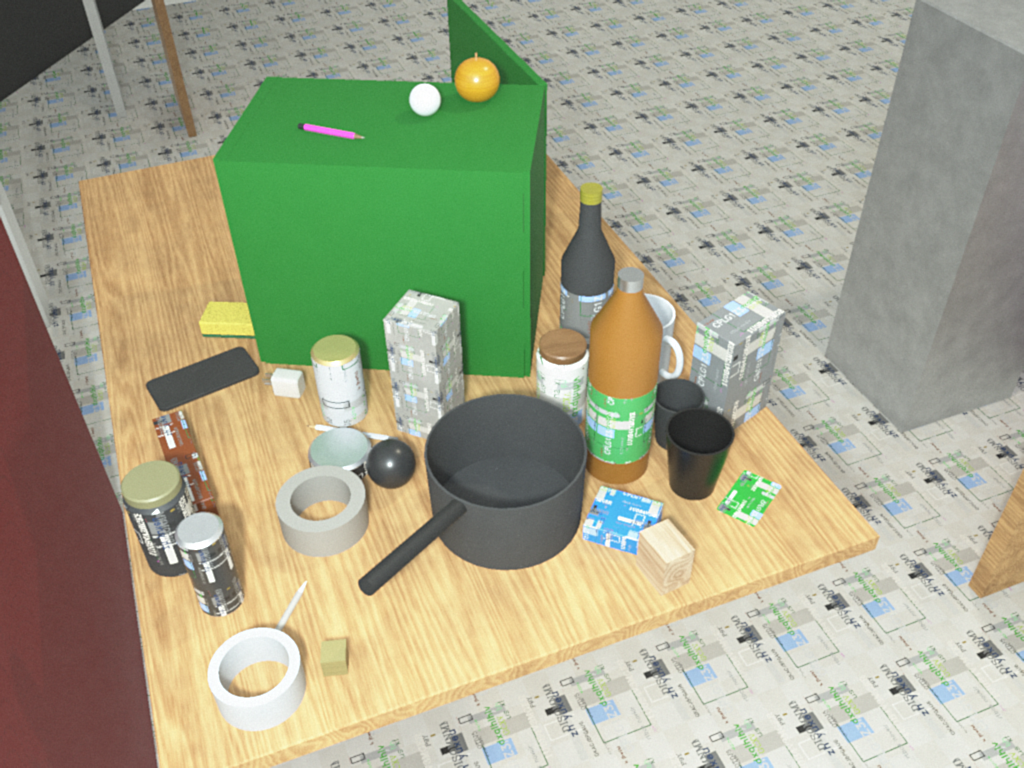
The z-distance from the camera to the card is 1.30 m.
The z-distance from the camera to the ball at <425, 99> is 1.35 m.
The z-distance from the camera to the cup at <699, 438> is 1.32 m.
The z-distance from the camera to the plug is 1.44 m.
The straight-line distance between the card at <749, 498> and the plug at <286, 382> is 0.67 m.
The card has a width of 0.05 m.
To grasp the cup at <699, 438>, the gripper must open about 0.07 m.
